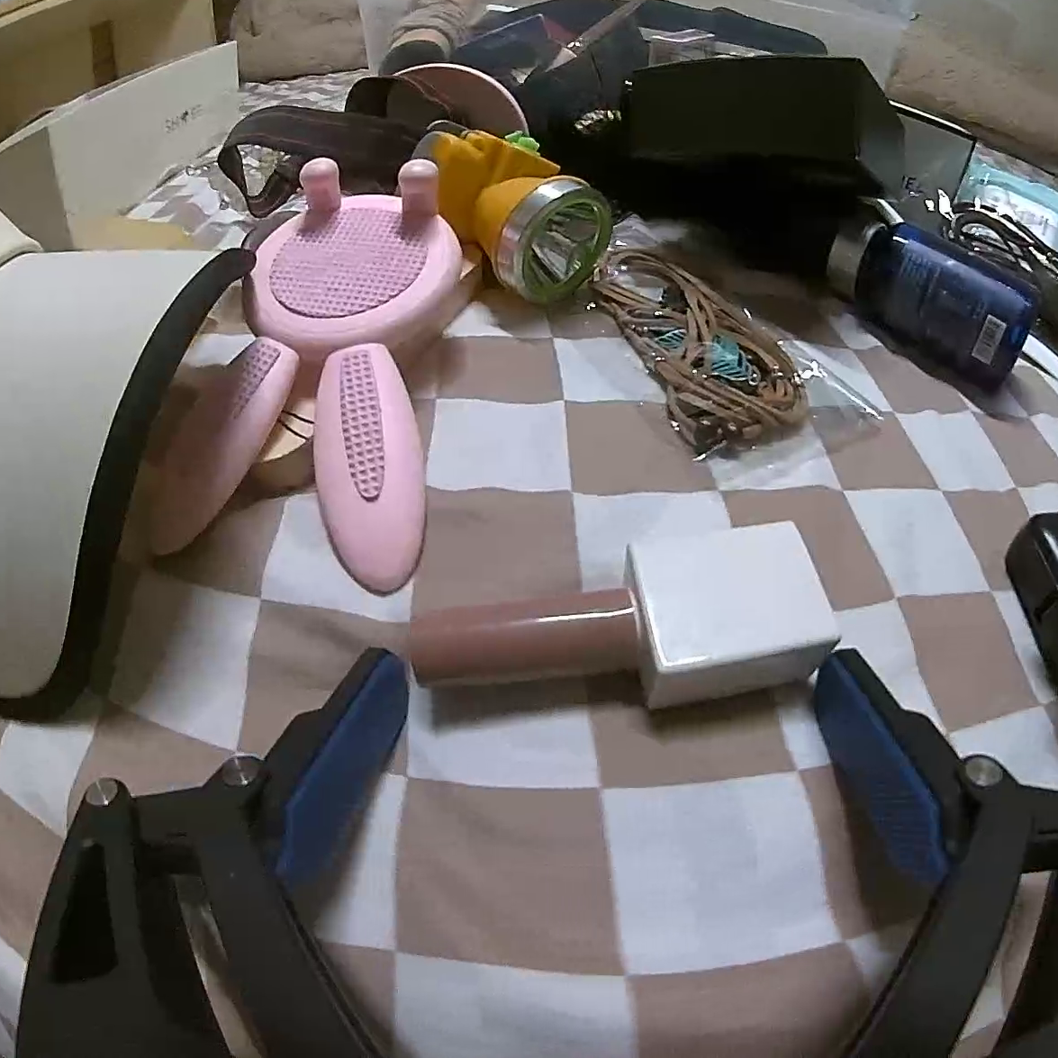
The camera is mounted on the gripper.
If this photo were rotated 180 degrees, would the white box at <734, 609> end up right of centre?
A: yes
B: no
B
Compared with panning right, does panning the camera left carry less or more chance of the white box at <734, 609> blocking the middle of the view?
A: less
B: more
A
